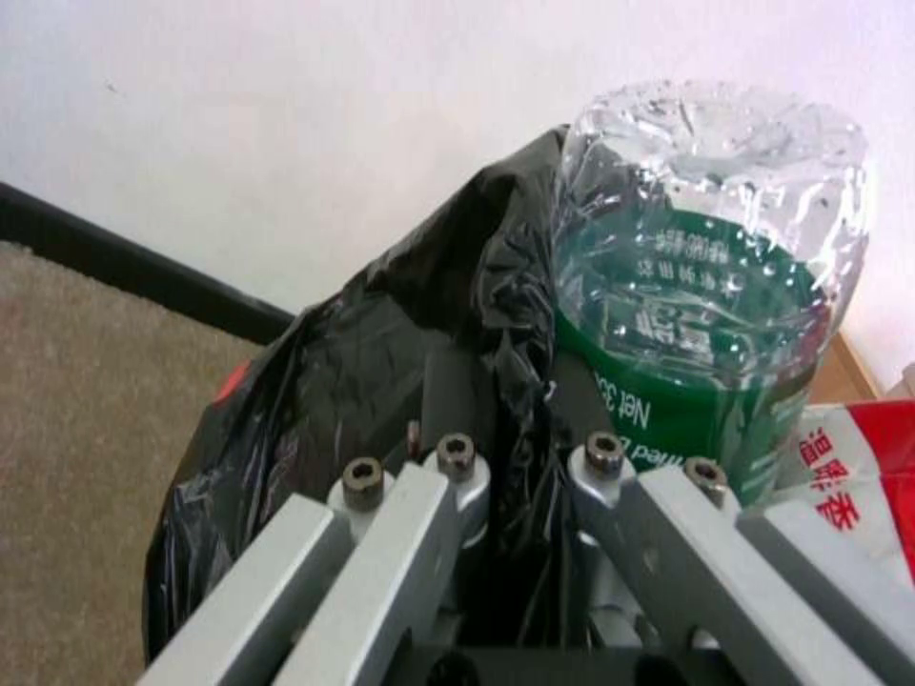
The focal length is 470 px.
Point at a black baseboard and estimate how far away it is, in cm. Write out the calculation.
Position in the image: (55, 234)
Edges: (128, 292), (147, 249)
Span in pixels = sqrt((147 - 128)^2 + (292 - 249)^2) = 47 px
Real span ≈ 4.6 cm
Depth = focal length * real span / span in pixels = 470 * 4.6 / 47 = 46.0 cm
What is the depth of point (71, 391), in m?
0.412
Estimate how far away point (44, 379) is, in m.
0.402
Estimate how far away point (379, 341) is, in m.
0.137
